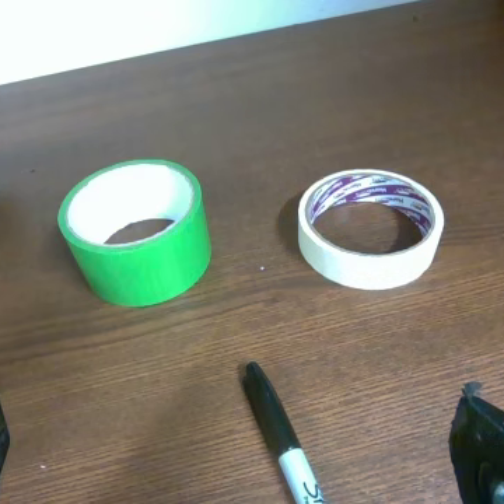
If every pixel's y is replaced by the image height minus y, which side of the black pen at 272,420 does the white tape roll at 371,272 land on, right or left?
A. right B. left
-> A
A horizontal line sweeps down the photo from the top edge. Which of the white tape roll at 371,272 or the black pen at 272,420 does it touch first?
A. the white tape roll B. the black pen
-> A
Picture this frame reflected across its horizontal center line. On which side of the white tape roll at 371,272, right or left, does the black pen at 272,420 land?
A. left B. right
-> A
